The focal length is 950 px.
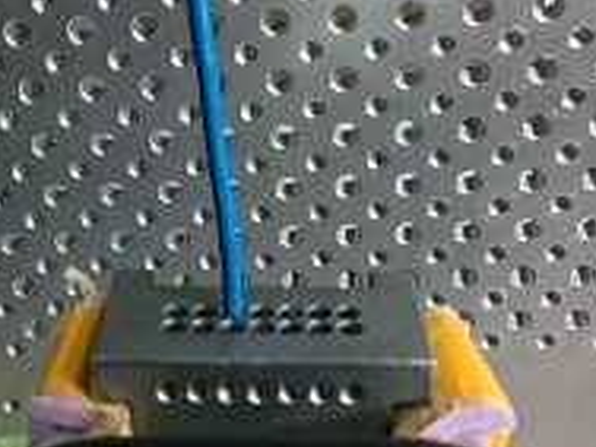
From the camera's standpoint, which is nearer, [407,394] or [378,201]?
[407,394]

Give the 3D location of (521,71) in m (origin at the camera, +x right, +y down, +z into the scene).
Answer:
(0.068, -0.047, 0.294)

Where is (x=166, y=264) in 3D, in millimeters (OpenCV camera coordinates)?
(-47, 15, 340)

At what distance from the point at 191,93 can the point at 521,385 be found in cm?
17.2

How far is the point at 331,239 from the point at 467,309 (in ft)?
0.190

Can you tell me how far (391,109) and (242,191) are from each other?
0.058m

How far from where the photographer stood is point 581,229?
331mm

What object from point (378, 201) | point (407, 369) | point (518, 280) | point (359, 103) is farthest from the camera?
point (518, 280)

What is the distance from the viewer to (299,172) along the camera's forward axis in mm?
317

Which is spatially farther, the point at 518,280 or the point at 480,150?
the point at 518,280

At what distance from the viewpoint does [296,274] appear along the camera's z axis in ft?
1.132

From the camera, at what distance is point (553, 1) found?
0.287 m

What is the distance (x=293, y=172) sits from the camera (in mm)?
317

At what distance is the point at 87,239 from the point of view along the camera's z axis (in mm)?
334

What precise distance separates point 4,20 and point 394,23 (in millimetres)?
119

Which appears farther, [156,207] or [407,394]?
[156,207]

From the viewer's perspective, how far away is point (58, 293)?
1.145 feet

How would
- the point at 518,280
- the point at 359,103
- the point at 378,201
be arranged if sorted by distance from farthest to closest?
the point at 518,280, the point at 378,201, the point at 359,103

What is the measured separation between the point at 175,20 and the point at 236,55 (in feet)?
0.070

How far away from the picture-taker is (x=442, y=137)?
308 millimetres

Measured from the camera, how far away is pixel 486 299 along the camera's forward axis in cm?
34.9

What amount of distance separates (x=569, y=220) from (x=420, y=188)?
52 mm

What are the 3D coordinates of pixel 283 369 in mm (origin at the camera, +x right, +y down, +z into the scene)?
(-2, 17, 115)
